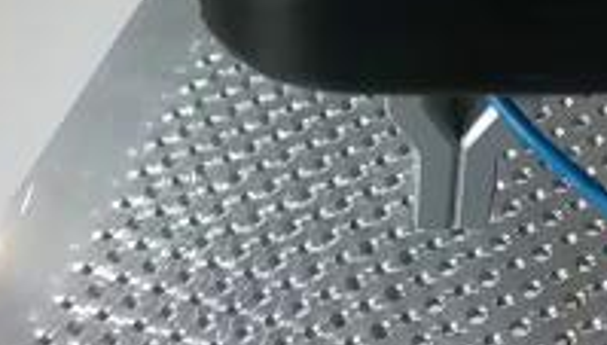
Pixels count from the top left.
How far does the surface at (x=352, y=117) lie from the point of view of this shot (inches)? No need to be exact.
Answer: Depth: 19 inches.
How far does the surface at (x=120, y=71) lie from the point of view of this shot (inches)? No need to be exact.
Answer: Depth: 21 inches.
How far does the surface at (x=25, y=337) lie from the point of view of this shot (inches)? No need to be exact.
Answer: Depth: 18 inches.
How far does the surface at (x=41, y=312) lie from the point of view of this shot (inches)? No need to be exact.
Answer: Depth: 18 inches.
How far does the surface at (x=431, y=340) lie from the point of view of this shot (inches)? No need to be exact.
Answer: Depth: 16 inches.
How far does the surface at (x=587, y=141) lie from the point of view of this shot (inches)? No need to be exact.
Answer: Depth: 18 inches.
